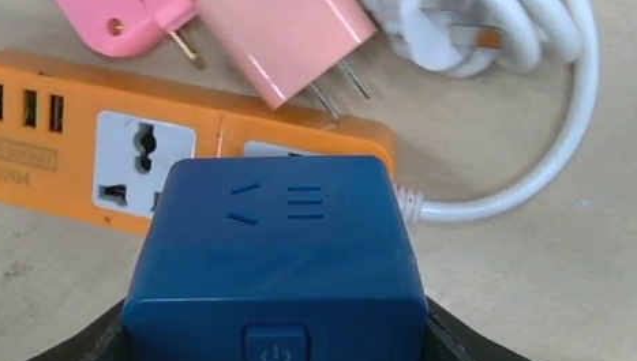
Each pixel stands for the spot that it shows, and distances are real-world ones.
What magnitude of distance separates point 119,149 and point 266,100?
51 mm

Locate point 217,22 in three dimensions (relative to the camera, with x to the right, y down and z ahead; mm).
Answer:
(-31, -49, 184)

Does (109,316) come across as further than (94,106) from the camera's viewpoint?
No

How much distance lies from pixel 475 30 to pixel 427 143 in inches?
2.04

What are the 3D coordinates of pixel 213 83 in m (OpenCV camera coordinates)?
(-0.038, -0.035, 0.215)

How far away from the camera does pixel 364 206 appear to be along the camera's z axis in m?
0.14

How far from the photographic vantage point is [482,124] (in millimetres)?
207

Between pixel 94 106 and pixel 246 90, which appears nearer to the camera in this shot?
pixel 94 106

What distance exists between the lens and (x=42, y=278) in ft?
0.81

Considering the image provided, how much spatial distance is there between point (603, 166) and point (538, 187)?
0.073 feet

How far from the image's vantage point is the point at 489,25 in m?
0.17

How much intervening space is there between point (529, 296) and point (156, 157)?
0.14 metres

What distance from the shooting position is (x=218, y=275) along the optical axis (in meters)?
0.11

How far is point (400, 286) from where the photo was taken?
11.1cm

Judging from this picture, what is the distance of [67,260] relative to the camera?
0.24 metres

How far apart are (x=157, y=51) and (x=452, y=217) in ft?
0.40

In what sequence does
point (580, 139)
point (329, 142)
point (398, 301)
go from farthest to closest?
point (580, 139) → point (329, 142) → point (398, 301)

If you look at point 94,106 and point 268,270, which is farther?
point 94,106

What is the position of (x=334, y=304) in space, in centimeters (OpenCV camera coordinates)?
(0.3, 2.3, 10.8)

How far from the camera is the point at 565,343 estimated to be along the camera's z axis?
0.22 metres

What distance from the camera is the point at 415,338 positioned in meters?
0.11

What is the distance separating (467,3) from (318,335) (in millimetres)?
100

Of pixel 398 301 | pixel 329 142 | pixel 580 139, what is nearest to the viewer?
pixel 398 301
